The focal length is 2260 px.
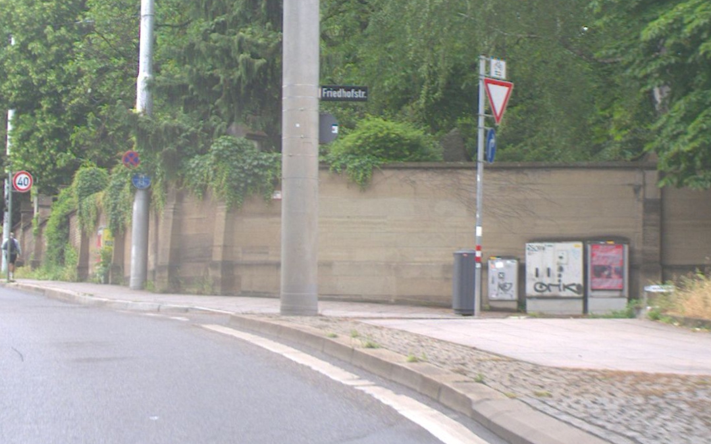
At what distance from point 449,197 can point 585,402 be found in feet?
104

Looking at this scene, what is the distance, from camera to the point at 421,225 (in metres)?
45.5

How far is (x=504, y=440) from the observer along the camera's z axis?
13054 millimetres

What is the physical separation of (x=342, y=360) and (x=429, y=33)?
100ft

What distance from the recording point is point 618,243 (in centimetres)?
4424

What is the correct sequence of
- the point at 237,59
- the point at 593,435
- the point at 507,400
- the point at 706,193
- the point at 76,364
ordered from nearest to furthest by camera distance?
the point at 593,435 < the point at 507,400 < the point at 76,364 < the point at 706,193 < the point at 237,59

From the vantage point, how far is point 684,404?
1360 centimetres

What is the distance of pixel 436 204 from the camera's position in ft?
149

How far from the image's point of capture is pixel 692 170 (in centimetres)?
4131

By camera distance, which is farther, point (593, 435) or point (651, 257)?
point (651, 257)

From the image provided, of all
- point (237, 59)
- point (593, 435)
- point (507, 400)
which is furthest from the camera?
point (237, 59)

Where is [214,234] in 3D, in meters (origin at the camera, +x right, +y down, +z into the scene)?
(-2.94, 0.25, 47.30)

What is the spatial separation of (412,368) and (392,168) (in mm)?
28455

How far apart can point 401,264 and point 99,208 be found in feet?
70.3

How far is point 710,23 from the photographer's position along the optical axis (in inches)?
1522

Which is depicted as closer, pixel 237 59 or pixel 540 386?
pixel 540 386

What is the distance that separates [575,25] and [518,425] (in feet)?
104

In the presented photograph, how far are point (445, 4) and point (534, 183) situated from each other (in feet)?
13.0

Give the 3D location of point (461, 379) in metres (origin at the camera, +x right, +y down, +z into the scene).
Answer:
(0.72, 1.07, 15.41)

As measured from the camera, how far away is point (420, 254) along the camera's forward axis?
45.4m

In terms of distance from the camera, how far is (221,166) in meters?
47.0

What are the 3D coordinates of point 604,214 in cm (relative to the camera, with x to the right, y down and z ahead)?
(492, -15, 4477)

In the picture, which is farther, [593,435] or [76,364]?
[76,364]
